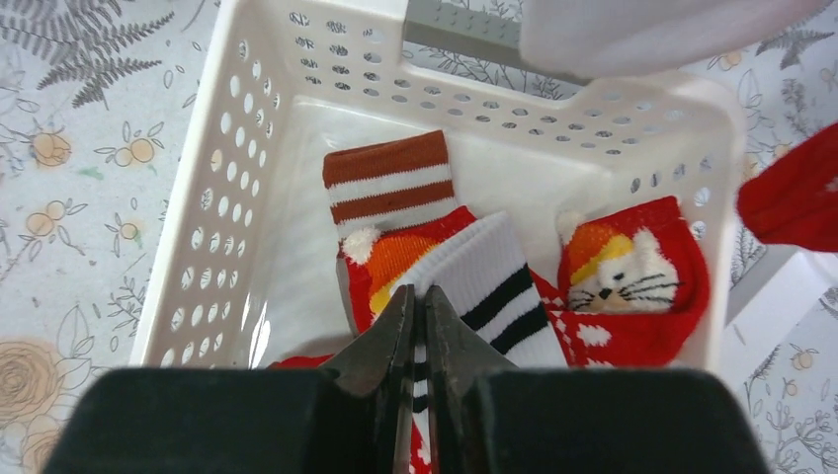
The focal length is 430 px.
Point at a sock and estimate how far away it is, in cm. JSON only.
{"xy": [388, 183], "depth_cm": 22.2}
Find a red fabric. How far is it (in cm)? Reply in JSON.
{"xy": [787, 206], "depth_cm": 12.2}
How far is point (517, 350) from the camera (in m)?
0.175
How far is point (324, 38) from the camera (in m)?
0.177
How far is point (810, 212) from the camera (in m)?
0.115
